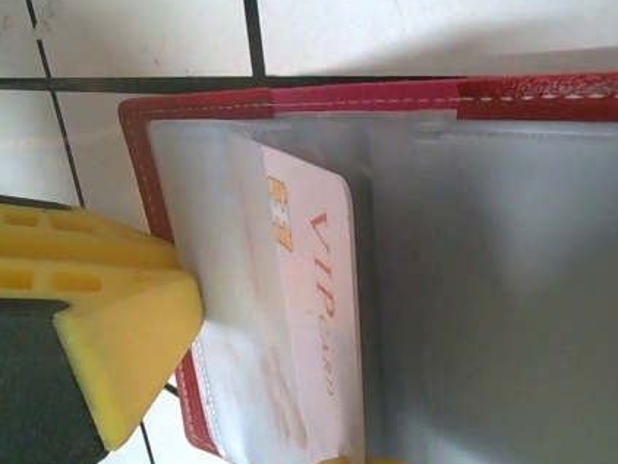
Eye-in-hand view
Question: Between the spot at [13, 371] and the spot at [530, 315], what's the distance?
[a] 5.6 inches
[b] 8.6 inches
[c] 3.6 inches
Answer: c

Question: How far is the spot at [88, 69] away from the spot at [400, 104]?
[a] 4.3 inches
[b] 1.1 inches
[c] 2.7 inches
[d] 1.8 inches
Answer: a

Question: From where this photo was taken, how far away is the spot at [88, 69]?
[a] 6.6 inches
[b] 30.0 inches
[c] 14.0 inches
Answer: a

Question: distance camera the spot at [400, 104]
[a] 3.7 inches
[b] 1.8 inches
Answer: a

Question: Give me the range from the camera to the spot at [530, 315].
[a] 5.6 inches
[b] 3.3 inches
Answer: b

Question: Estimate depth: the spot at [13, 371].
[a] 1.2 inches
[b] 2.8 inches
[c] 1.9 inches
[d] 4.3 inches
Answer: d

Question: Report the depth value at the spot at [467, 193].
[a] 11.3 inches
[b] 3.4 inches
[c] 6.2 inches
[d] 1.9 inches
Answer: b

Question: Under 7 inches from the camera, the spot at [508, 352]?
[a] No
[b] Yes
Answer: b

